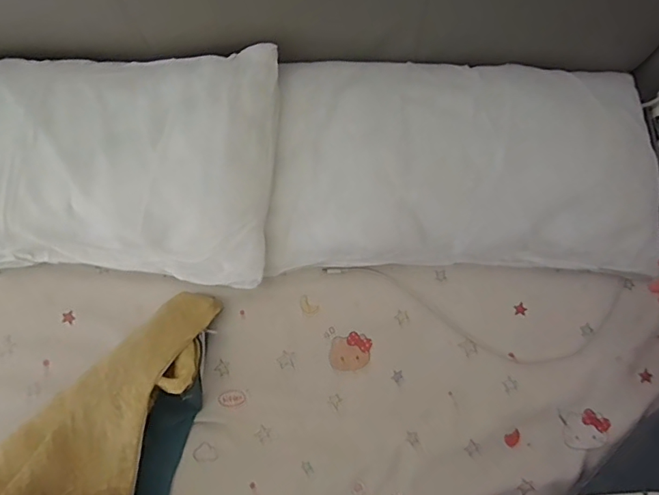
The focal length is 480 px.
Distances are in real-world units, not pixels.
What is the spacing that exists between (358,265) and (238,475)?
0.28 m

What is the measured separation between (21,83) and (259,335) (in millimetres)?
439

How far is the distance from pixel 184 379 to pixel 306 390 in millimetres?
141

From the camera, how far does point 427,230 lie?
0.60 meters

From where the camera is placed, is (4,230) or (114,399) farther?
(4,230)

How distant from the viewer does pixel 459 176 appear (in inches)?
22.24

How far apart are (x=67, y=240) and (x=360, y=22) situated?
1.538 feet

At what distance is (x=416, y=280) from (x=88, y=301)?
43.0cm

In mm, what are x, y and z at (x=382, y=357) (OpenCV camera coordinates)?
(69, 139, 605)

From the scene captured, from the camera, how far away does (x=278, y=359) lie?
61.0 centimetres

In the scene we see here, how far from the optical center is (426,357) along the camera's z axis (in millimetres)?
600

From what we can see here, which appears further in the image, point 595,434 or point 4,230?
point 4,230

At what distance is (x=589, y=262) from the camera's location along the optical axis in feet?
1.89

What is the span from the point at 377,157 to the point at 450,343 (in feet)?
0.83

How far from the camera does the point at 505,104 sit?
595 mm

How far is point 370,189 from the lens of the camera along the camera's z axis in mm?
586

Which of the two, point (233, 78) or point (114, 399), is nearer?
point (114, 399)

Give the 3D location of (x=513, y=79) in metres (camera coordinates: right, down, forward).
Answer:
(0.243, -0.220, 0.609)

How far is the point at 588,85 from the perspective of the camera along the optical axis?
0.60 metres

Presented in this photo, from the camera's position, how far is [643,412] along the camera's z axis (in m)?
0.54

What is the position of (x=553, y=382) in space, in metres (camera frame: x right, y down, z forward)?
(0.279, 0.167, 0.574)
